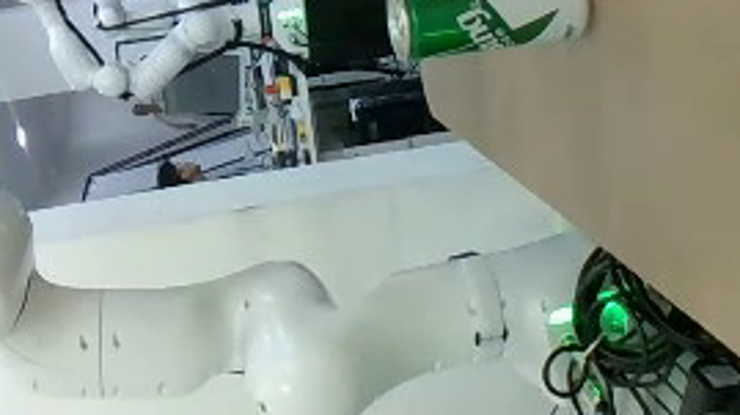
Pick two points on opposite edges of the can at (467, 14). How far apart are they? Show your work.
Real size ~ 13.7 cm
Opposite edges: (388, 24), (587, 0)
Size in pixels = sqrt((587 - 388)**2 + (24 - 0)**2) = 200 px
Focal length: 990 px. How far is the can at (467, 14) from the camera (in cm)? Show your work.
Depth = focal length * real size / size in pixels = 990 * 13.7 / 200 = 67.8 cm
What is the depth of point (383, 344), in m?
0.959
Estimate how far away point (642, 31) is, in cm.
59.5
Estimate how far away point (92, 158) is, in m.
6.068
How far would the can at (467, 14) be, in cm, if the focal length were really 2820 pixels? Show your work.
Depth = focal length * real size / size in pixels = 2820 * 13.7 / 200 = 193.2 cm
